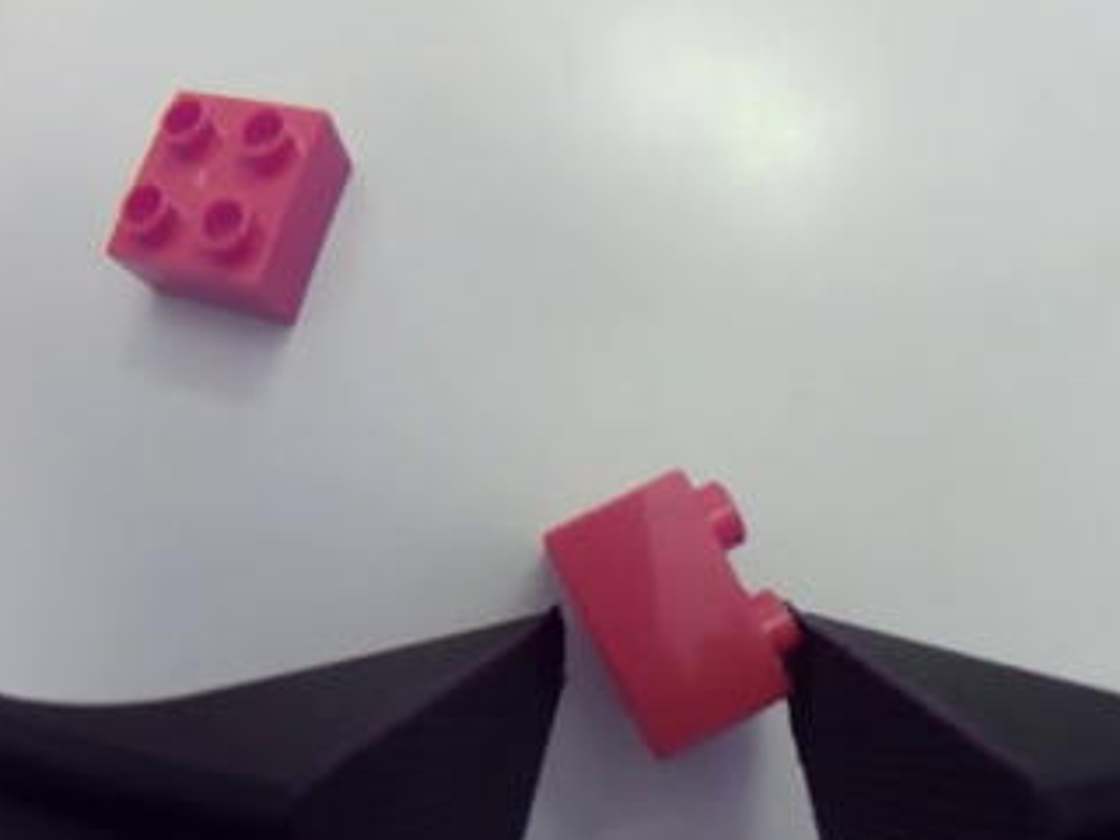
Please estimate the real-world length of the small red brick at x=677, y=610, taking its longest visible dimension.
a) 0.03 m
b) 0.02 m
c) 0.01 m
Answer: a)
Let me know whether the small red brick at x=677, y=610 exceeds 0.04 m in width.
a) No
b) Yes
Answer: a)
